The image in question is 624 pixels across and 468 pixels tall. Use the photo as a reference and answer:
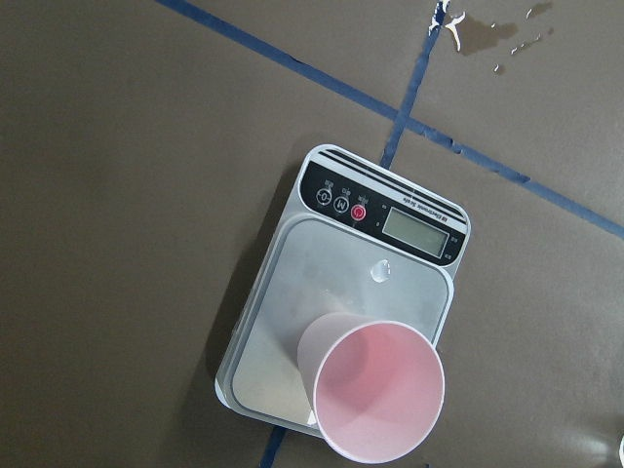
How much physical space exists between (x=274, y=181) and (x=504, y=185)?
0.205m

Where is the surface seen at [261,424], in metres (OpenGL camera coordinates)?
(-0.039, -0.146, -0.351)

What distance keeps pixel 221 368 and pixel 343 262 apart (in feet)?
0.378

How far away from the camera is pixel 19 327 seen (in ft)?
1.020

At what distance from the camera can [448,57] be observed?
0.383 m

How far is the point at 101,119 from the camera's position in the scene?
1.050 feet

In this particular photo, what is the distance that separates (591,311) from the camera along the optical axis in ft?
1.399

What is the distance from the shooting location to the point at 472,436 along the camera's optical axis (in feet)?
1.311

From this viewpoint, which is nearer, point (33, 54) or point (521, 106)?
point (33, 54)

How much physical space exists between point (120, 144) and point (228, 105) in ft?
0.272

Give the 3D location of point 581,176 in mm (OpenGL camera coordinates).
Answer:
(249, 55, -419)

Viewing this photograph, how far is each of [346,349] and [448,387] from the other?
0.414ft

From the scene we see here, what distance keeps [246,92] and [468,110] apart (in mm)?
189

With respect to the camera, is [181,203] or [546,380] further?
[546,380]

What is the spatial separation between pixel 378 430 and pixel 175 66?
11.22 inches

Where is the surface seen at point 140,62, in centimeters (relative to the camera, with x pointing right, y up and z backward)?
(-12.3, 12.5, -32.5)

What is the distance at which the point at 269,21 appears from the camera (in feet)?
1.136

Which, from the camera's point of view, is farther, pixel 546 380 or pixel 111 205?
pixel 546 380

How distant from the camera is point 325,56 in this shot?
0.357 meters

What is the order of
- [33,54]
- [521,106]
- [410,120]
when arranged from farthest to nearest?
1. [521,106]
2. [410,120]
3. [33,54]

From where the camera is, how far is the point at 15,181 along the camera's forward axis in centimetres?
30.9

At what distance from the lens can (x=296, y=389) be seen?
1.086 ft

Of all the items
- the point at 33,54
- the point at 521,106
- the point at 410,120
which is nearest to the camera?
the point at 33,54
